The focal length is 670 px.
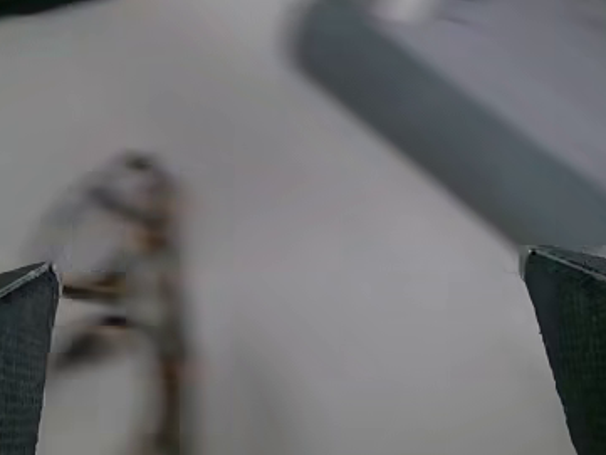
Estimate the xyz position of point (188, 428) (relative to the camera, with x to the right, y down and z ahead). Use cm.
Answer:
(-3.1, 5.4, 17.6)

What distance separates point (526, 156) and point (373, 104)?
6.5cm

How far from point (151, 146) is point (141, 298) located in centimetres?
7.2

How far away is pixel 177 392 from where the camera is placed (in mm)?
183

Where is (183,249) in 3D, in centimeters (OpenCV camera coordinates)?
(-4.0, 0.7, 21.9)

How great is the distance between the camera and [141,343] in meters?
0.192

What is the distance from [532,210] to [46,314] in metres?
0.179

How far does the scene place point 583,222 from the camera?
221mm

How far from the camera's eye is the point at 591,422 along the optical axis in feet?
0.286

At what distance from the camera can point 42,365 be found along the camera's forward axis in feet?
0.295

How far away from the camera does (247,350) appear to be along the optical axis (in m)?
0.194

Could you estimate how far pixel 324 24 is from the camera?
0.275m

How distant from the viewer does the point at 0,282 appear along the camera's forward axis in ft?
0.271

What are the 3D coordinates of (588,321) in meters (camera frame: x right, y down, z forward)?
(0.036, 0.012, 0.089)

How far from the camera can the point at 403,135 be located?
262 millimetres
